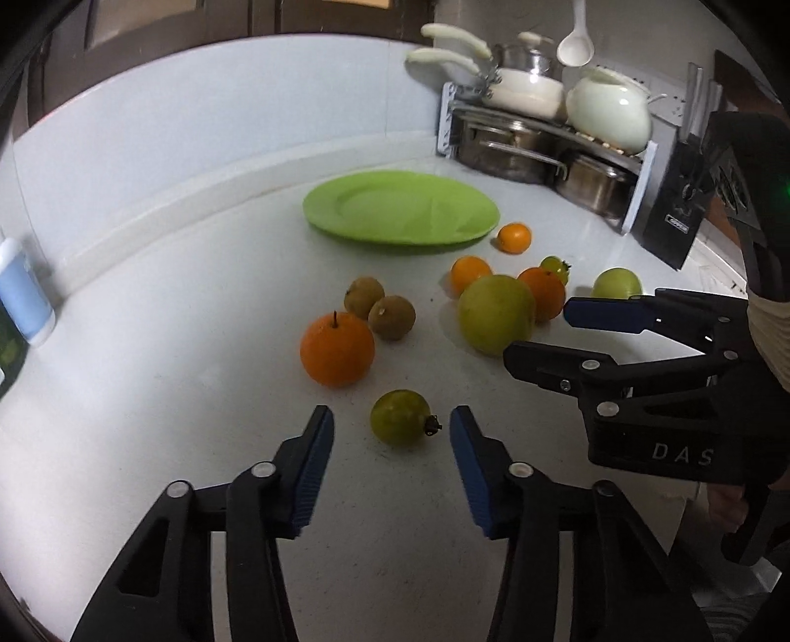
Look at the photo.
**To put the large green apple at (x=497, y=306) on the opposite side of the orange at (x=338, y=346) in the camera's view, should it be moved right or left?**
left

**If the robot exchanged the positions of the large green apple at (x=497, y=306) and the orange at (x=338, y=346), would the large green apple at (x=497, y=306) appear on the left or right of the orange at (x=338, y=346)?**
left

